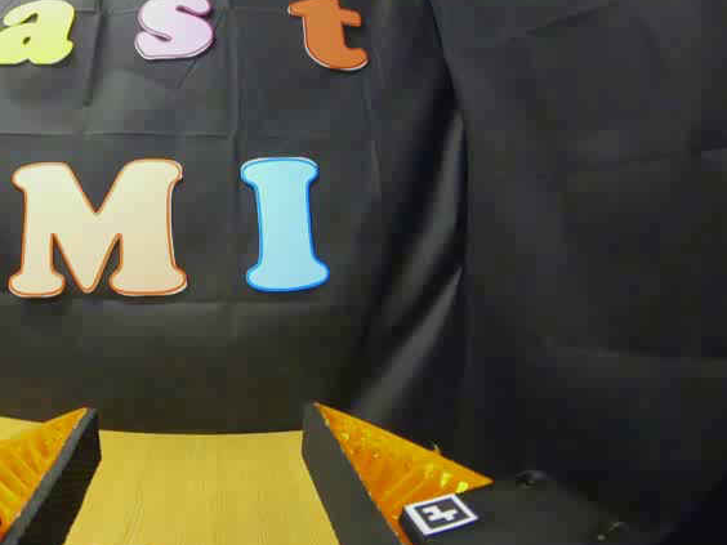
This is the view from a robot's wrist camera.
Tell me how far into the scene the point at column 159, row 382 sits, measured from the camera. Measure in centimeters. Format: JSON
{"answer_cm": 73.0}

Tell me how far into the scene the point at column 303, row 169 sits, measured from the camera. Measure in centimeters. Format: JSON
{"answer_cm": 86.7}

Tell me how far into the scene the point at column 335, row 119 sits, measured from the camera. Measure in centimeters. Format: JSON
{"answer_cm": 92.3}

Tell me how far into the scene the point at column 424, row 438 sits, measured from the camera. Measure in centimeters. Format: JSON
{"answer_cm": 97.8}

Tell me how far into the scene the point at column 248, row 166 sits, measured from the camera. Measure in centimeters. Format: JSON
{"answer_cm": 82.6}

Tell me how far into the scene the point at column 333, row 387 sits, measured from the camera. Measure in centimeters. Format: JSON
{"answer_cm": 87.7}

